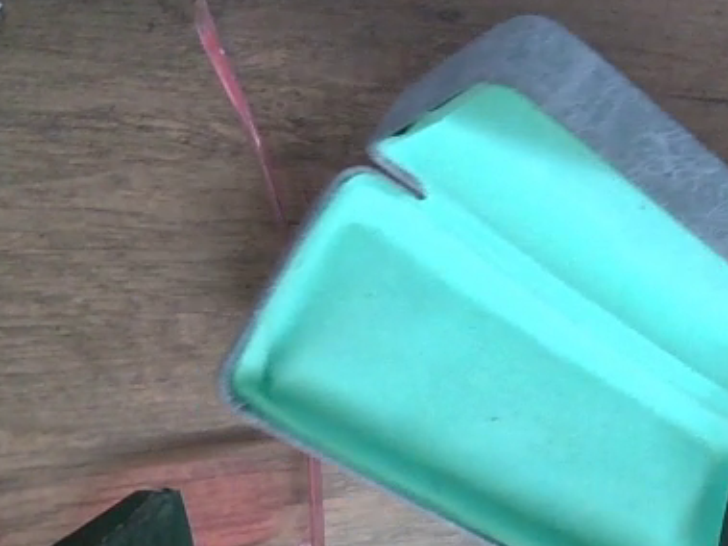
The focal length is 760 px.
The off-center distance of the green-lined case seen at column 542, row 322 from the gripper centerline is 2.4 cm to the right.
Along the tool axis, the green-lined case sits beyond the tool tip by 11.3 cm.
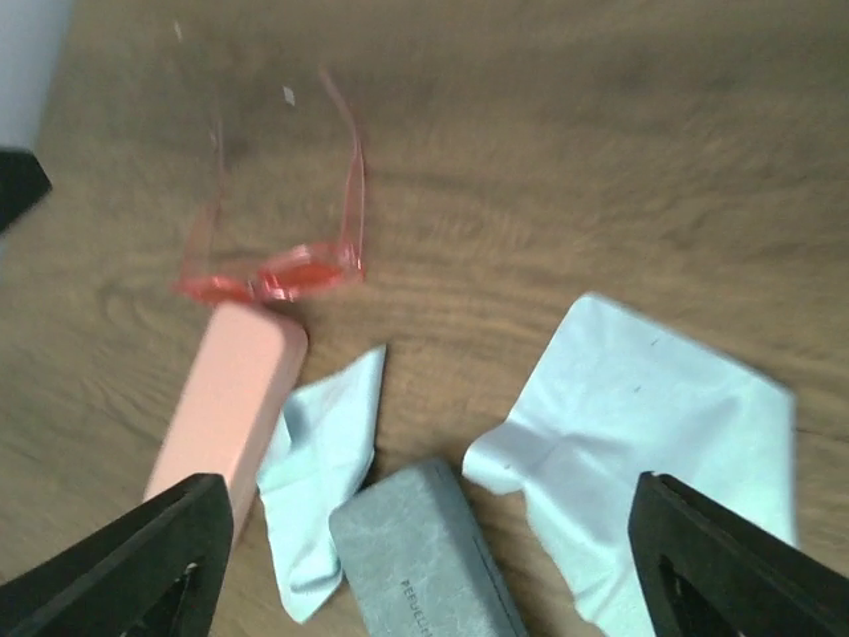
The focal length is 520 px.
The off-center distance of the light blue cloth seen at column 624, row 398 from the gripper centerline is 9.4 cm to the right.
Along the tool axis, the light blue cloth seen at column 624, row 398 sits beyond the tool tip by 13.9 cm.
